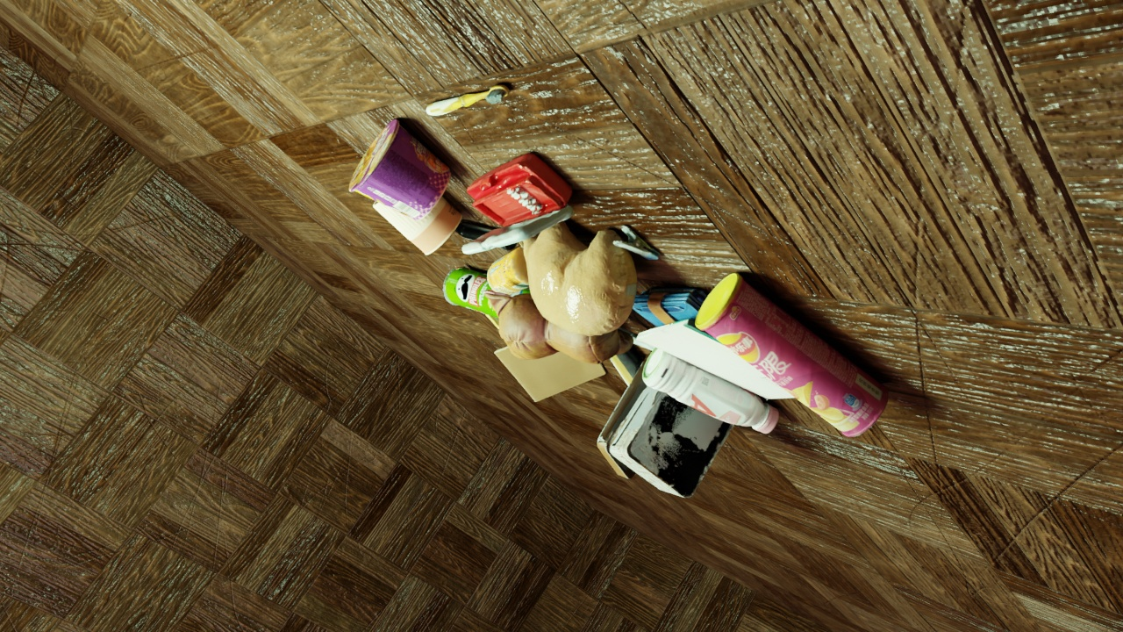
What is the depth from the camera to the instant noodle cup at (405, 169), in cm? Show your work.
Edge pixels: (366, 150), (437, 202)
True size across the line of sight ≈ 11.6 cm
Size in pixels = √((437 - 366)² + (202 - 150)²) = 88 px
Focal length ≈ 810 px
Depth = focal length · true size / size in pixels = 810 · 11.6 / 88 = 106.8 cm
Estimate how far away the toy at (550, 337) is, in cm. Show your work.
Edge pixels: (488, 294), (630, 348)
True size across the line of sight ≈ 21.4 cm
Size in pixels = √((630 - 488)² + (348 - 294)²) = 152 px
Depth = focal length · true size / size in pixels = 810 · 21.4 / 152 = 114.0 cm
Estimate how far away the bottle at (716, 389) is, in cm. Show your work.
Edge pixels: (644, 363), (776, 425)
True size across the line of sight ≈ 20.3 cm
Size in pixels = √((776 - 644)² + (425 - 363)²) = 146 px
Depth = focal length · true size / size in pixels = 810 · 20.3 / 146 = 112.6 cm
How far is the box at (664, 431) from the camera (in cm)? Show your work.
Edge pixels: (613, 410), (708, 467)
True size across the line of sight ≈ 16.9 cm
Size in pixels = √((708 - 613)² + (467 - 410)²) = 111 px
Depth = focal length · true size / size in pixels = 810 · 16.9 / 111 = 123.3 cm
